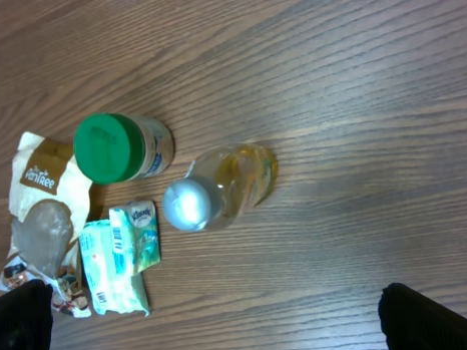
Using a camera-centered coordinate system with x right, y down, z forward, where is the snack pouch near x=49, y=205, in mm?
[-215, 33, 395]
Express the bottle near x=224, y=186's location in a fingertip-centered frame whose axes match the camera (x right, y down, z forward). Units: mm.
[0, -30, 111]
